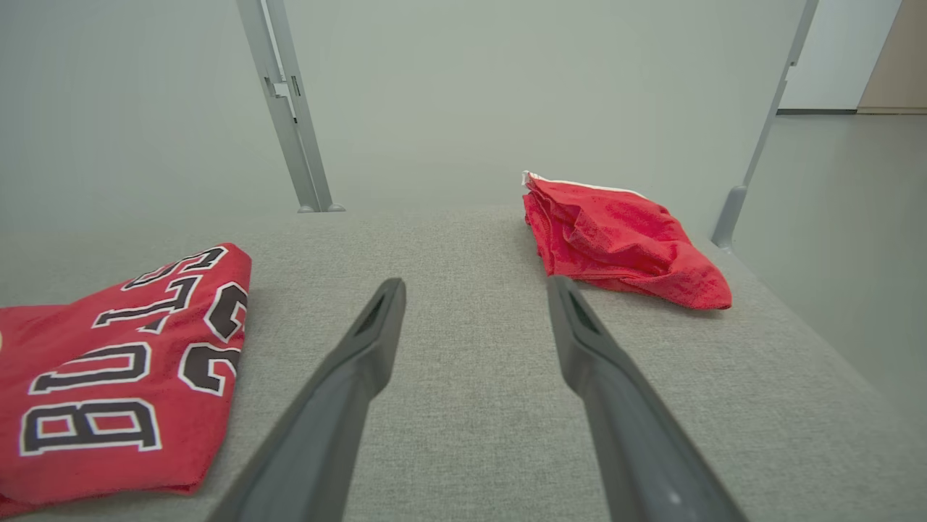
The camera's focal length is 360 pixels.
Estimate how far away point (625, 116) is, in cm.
72.5
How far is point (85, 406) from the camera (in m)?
0.18
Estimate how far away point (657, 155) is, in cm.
77.1
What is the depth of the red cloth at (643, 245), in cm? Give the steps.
Physical size ≈ 15.0 cm
Edge pixels: (526, 219), (708, 260)
Size in the image = sqrt((708 - 526)^2 + (260 - 219)^2) = 187 px
Depth = focal length * physical size / size in the image = 360 * 15.0 / 187 = 28.9 cm
